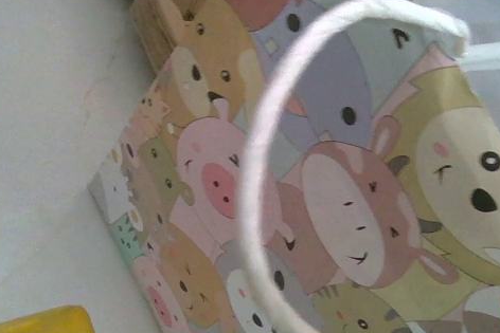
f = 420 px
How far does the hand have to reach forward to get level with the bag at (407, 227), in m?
0.042 meters
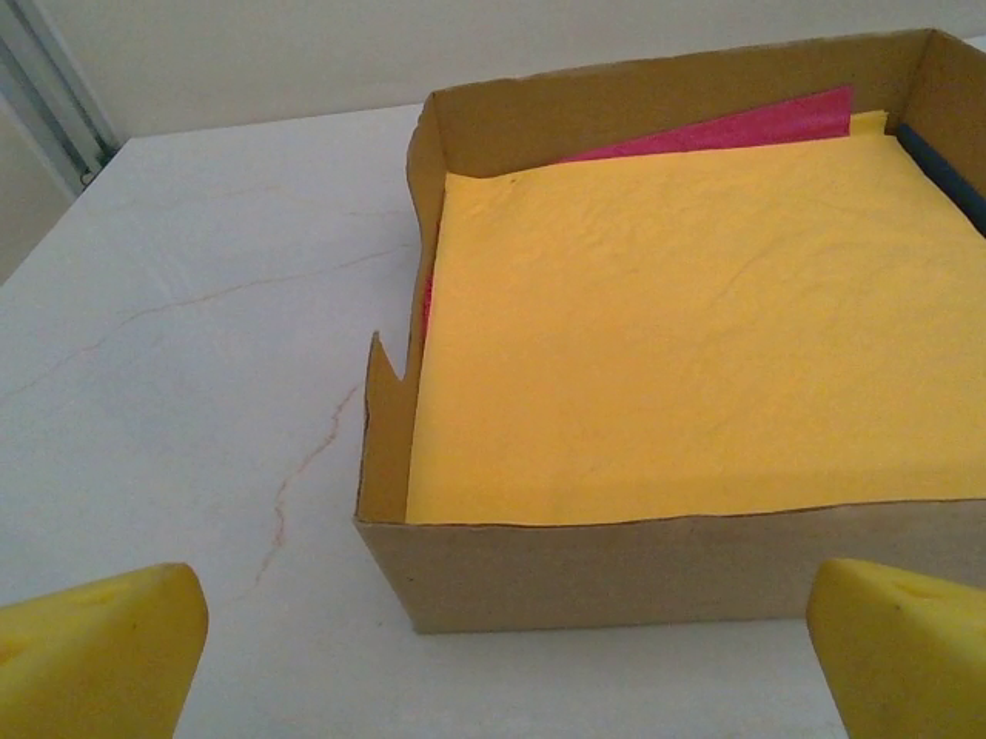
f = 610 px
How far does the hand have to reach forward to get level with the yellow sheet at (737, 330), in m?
0.118 meters
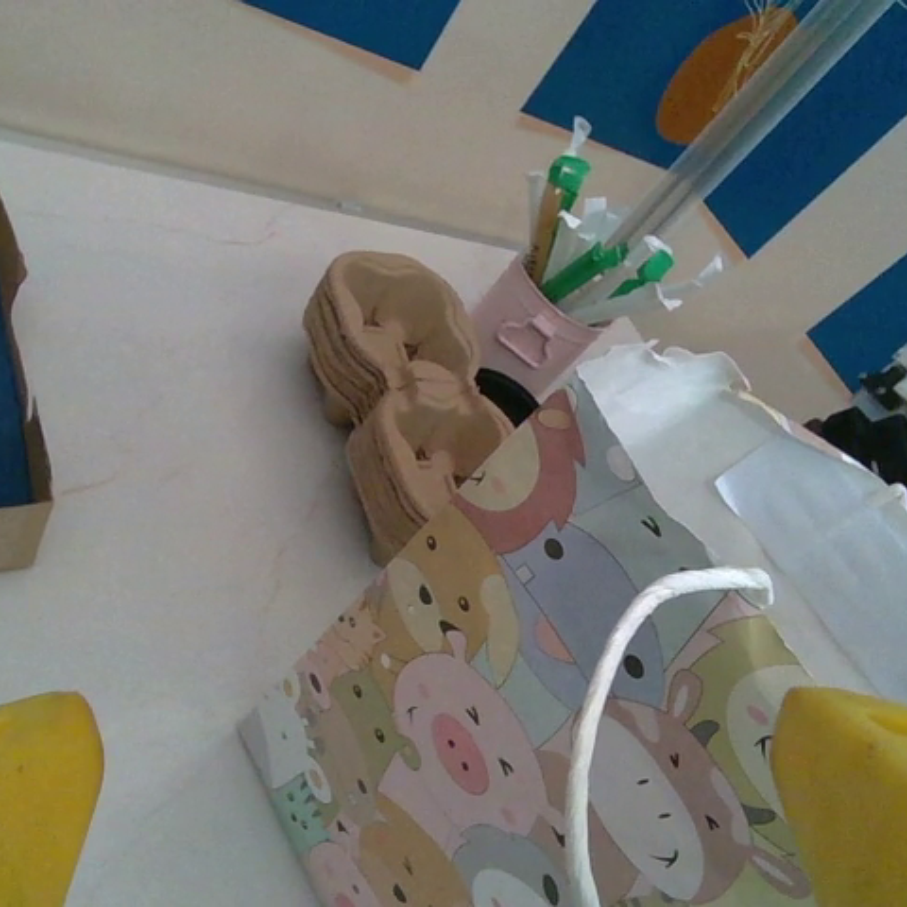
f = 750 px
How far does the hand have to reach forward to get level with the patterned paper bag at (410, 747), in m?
0.115 meters
